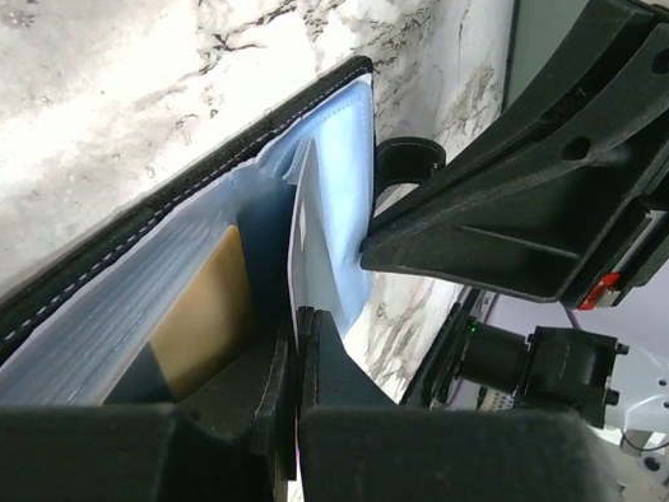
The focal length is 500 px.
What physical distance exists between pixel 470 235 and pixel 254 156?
3.73 inches

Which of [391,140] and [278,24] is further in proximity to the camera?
[391,140]

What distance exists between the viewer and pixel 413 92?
8.78 inches

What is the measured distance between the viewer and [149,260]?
9.8 centimetres

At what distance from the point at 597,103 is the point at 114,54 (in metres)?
0.142

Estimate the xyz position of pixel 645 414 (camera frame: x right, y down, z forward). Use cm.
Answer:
(25.8, 13.6, 41.3)

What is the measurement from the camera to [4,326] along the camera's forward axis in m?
0.078

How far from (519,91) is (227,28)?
34.8 cm

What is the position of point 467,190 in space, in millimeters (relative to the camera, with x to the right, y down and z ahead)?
(46, -21, 174)

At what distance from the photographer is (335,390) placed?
8.6 centimetres

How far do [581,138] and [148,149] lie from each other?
0.434 ft

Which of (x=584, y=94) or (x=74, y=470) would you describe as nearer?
(x=74, y=470)

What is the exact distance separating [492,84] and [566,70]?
0.204 meters

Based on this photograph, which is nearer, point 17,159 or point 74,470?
point 74,470

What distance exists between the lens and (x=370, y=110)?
16.6cm

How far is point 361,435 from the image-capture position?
0.033 m

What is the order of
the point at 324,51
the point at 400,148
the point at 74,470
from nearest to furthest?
the point at 74,470, the point at 324,51, the point at 400,148

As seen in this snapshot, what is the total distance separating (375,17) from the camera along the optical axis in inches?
6.68

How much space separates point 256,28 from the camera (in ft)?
0.384

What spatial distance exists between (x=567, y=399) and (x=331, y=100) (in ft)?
1.285

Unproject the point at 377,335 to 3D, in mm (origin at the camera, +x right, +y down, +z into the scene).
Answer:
(24, 47, 274)

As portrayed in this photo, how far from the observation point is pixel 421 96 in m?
0.233

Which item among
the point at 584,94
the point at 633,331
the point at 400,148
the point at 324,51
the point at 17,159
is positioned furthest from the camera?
the point at 633,331
